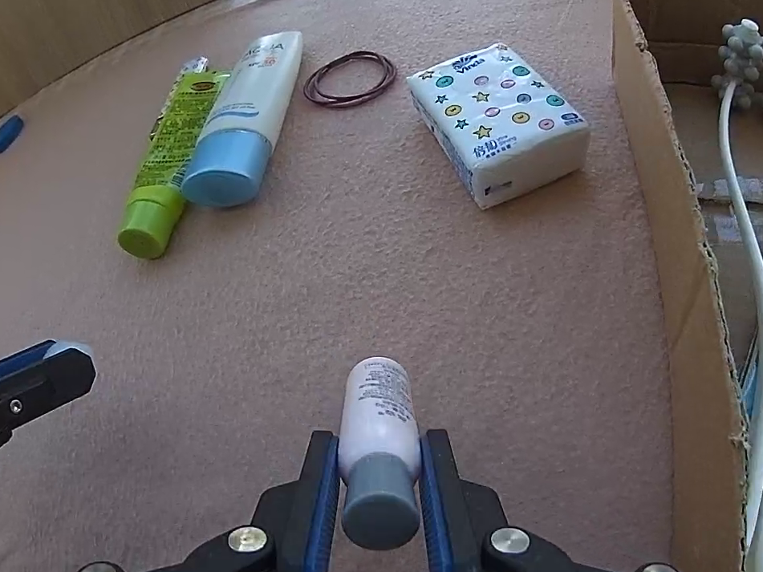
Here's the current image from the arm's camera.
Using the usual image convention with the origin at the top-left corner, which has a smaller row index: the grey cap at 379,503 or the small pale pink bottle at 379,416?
The small pale pink bottle.
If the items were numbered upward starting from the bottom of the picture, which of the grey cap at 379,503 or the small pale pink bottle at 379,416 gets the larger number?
The small pale pink bottle.
